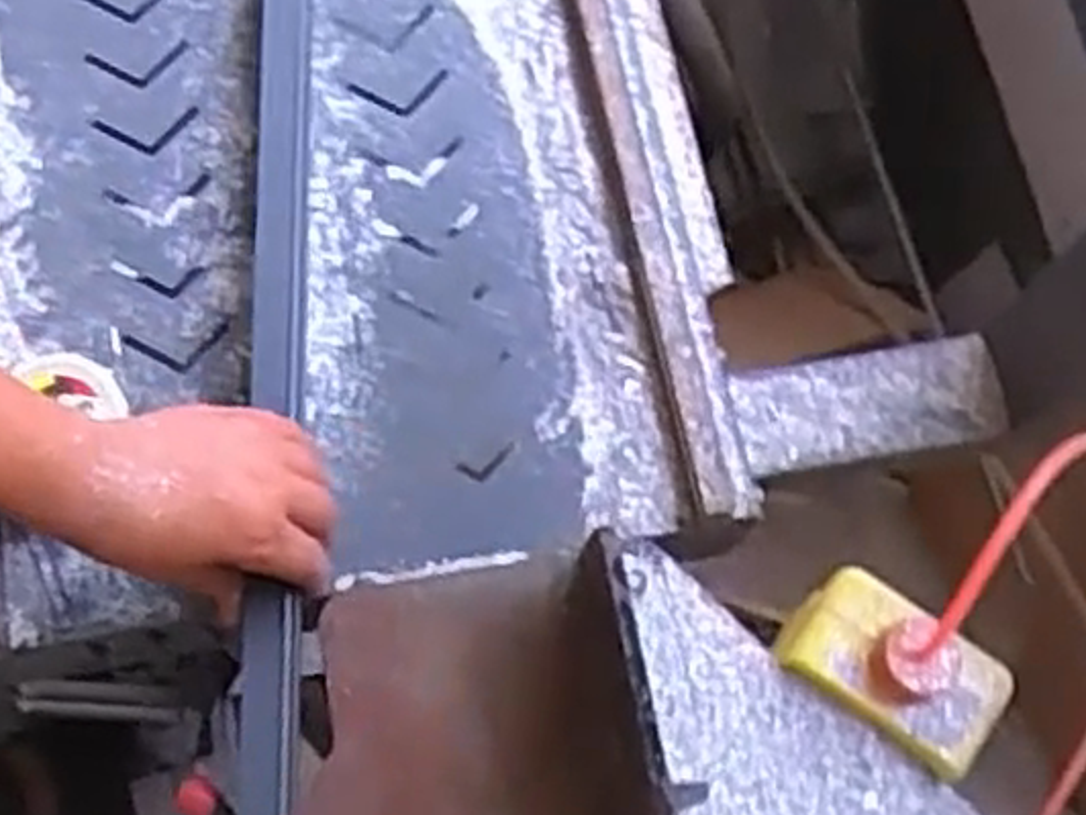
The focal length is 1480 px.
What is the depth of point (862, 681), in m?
0.685
